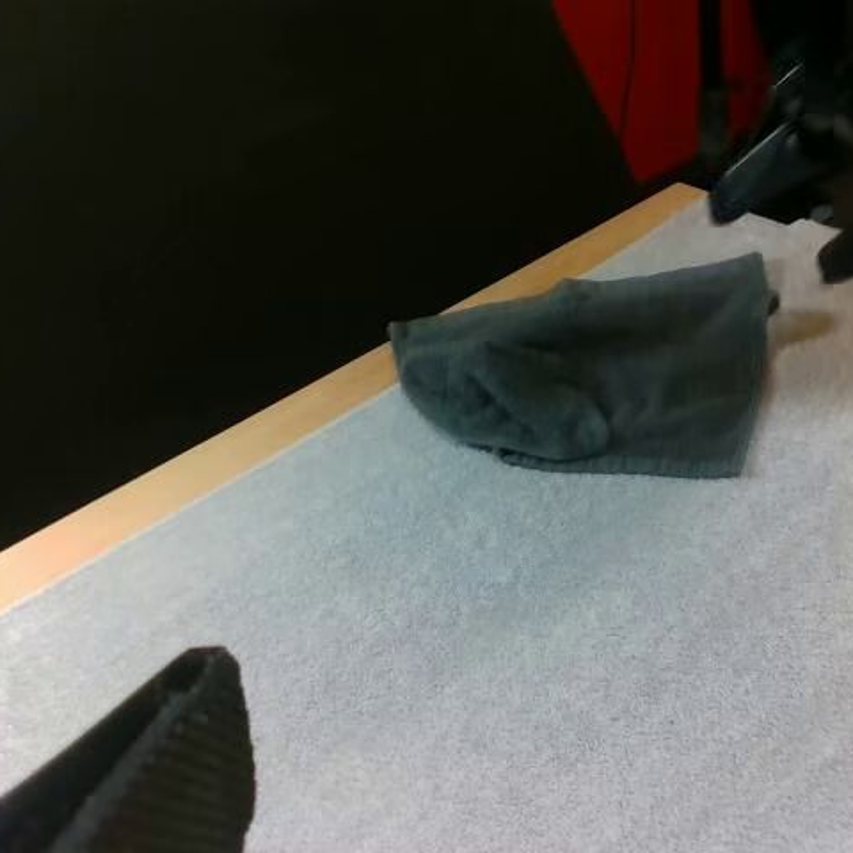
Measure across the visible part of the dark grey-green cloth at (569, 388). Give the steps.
Physical size ~ 22.3 cm
Edge pixels: (418, 409), (763, 362)
Size in pixels = sqrt((763 - 418)**2 + (409 - 362)**2) = 348 px
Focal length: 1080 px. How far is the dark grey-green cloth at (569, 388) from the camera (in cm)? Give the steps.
Distance = focal length * physical size / size in pixels = 1080 * 22.3 / 348 = 69.2 cm
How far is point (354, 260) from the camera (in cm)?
111.9
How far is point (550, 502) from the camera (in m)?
0.623
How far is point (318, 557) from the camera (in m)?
0.618
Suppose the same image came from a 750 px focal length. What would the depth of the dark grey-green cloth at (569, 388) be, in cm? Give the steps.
Distance = focal length * physical size / size in pixels = 750 * 22.3 / 348 = 48.1 cm
